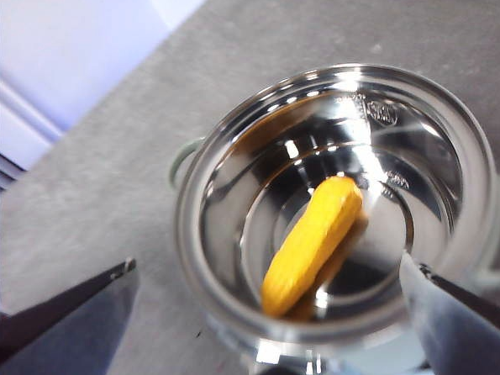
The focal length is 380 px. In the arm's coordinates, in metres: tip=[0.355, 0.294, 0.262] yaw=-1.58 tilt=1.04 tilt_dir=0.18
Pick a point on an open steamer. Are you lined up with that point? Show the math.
Open steamer: pixel (468, 163)
Going straight down, the gripper lands at: (329, 351)
Gap right in the picture ≈ 0.103 m
Gap up in the picture ≈ 0.110 m
Picture right, in the arm's axes = (cos(yaw), sin(yaw)) = (cos(-1.58), sin(-1.58)) = (-0.009, -1.000)
Picture up, in the arm's axes = (-sin(yaw), cos(yaw)) = (1.000, -0.009)
Move = gap right × picture right + gap up × picture up = 0.103 × (-0.009, -1.000) + 0.110 × (1.000, -0.009) = (0.109, -0.104) m
New position = tip + move = (0.355, 0.294) + (0.109, -0.104) = (0.464, 0.190) m
Length of the move = √(0.109² + (-0.104)²) = 0.151 m
Lined up (within 0.02 m)? 0.151 ≥ 0.02, so no
